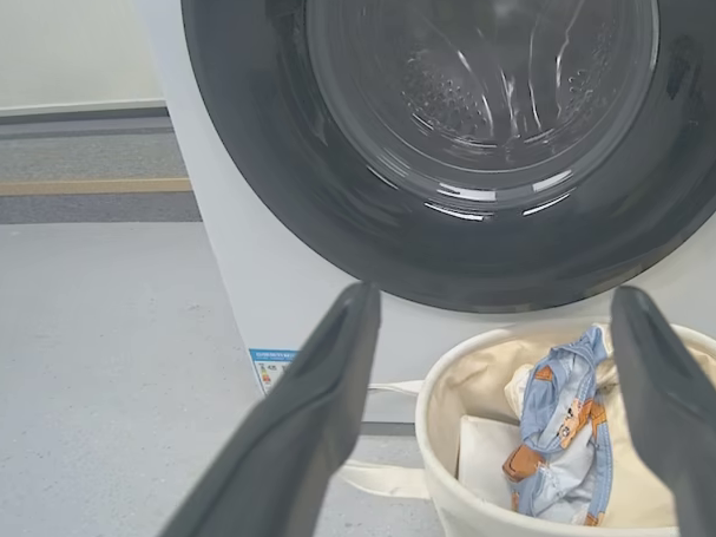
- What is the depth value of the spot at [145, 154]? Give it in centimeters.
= 162
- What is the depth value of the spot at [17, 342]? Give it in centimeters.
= 121
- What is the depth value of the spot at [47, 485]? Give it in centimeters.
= 87
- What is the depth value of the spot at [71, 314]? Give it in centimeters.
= 127
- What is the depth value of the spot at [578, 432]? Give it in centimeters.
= 48
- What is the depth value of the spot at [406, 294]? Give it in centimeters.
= 60
